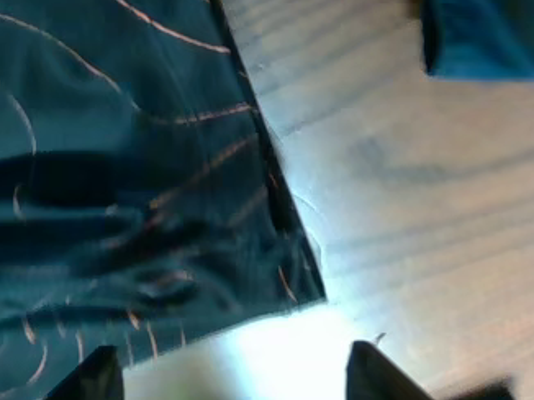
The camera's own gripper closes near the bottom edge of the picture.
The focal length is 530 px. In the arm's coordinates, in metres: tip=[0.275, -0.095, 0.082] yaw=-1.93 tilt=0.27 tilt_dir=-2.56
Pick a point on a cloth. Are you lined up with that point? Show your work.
Cloth: pixel (0, 200)
Spot straight below the gripper: (168, 138)
Error right in the picture ≈ -0.057 m
Error up in the picture ≈ -0.018 m
Picture right, in the arm's axes = (cos(yaw), sin(yaw)) = (cos(-1.93), sin(-1.93)) = (-0.352, -0.936)
Picture up, in the arm's axes = (-sin(yaw), cos(yaw)) = (0.936, -0.352)
Move = error right × picture right + error up × picture up = -0.057 × (-0.352, -0.936) + (-0.018) × (0.936, -0.352) = (0.003, 0.060) m
Goal = tip + move = (0.275, -0.095) + (0.003, 0.060) = (0.278, -0.035) m
Length of the move = √(0.003² + 0.060²) = 0.060 m
Lined up (within 0.02 m)? 0.060 ≥ 0.02, so no
